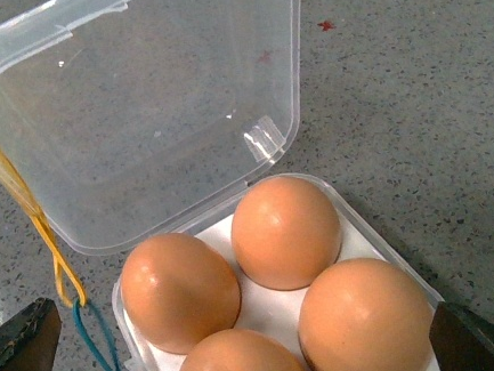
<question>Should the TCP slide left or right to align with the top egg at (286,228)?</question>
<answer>right</answer>
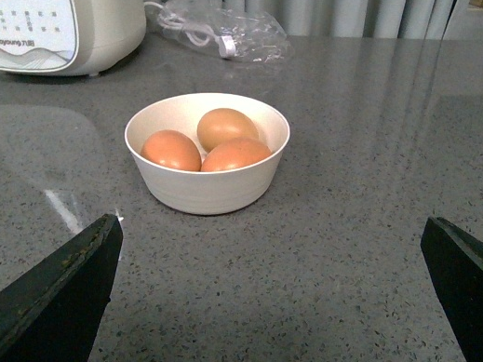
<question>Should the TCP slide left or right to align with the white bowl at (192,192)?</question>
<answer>left</answer>
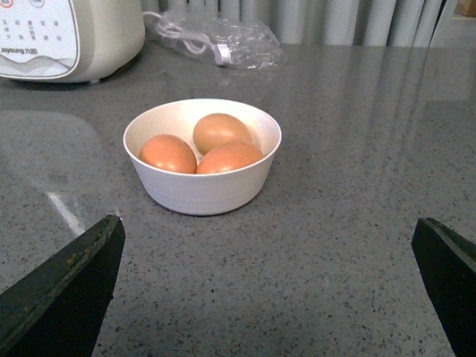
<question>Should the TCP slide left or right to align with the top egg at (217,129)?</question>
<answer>left</answer>
